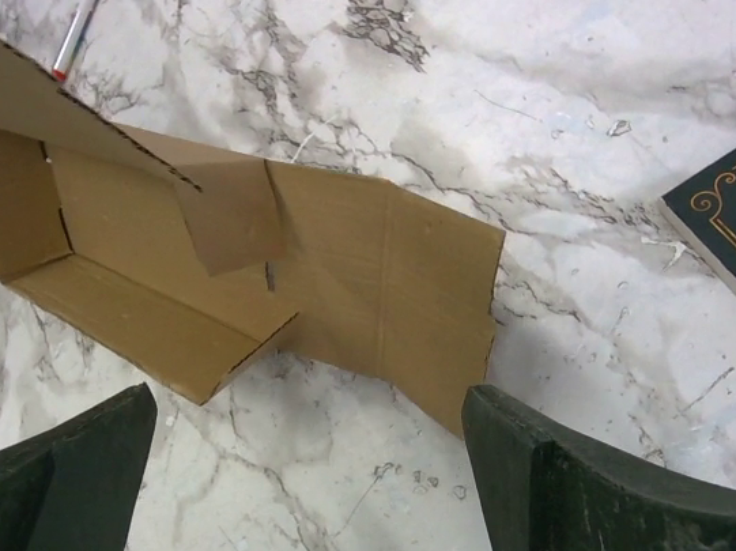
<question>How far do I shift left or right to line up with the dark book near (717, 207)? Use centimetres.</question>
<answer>14.7cm to the right.</answer>
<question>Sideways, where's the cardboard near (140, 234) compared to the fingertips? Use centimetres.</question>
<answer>9.2cm to the left.</answer>
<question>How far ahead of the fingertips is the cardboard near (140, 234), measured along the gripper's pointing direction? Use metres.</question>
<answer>About 0.138m.</answer>
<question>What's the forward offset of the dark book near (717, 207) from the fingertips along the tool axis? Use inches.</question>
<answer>About 2.9in.</answer>
